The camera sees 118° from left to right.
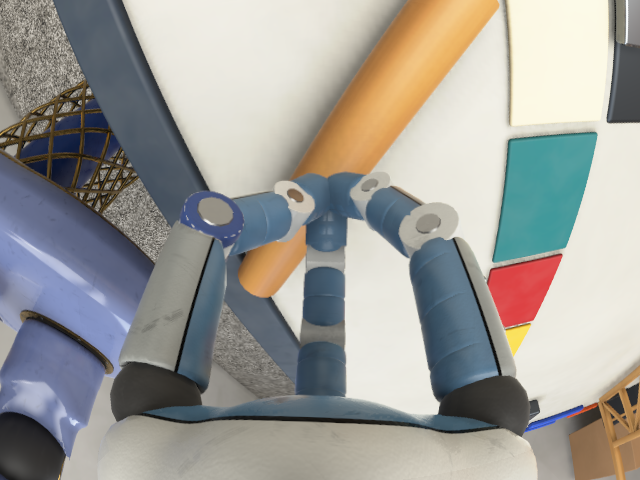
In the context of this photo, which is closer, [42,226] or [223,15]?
[223,15]

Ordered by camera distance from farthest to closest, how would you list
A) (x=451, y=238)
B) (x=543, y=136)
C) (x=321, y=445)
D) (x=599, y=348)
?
(x=599, y=348) > (x=543, y=136) > (x=451, y=238) > (x=321, y=445)

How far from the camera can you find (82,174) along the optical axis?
0.509 metres

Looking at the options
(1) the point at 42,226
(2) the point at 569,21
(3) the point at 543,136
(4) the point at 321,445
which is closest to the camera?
(4) the point at 321,445

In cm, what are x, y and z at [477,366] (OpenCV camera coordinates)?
(2.9, 2.3, 4.9)

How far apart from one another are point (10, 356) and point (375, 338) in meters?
0.466

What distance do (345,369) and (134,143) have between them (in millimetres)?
201

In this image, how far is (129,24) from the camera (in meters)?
0.137

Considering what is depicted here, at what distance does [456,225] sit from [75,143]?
65.1cm

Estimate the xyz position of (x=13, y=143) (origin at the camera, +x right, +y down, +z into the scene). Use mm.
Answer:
(-487, -153, 306)

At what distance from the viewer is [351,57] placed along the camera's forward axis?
160 mm

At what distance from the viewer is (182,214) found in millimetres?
76

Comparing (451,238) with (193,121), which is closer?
(451,238)

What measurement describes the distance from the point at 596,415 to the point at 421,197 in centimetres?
351.1

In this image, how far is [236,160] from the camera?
0.211 metres

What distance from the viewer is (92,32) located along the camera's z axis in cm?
13.0

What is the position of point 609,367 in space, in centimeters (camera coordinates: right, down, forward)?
(82.1, 36.1, 55.6)

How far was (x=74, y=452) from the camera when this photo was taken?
93.3cm

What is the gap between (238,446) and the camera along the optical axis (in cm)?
2.7

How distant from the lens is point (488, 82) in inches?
6.37

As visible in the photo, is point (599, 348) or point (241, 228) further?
point (599, 348)

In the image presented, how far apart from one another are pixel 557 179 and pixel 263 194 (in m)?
0.236

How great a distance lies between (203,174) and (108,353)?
10.67 inches
